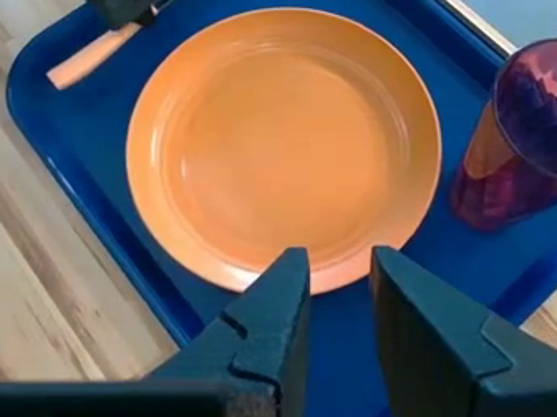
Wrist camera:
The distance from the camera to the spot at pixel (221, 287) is forty-three centimetres.
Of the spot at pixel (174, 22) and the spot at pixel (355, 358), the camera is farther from the spot at pixel (174, 22).
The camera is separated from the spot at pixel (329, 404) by forty centimetres.
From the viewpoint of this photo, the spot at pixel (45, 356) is forty-two centimetres away.
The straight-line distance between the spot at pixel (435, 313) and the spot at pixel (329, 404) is thirty-five centimetres.
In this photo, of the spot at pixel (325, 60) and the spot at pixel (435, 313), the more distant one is the spot at pixel (325, 60).
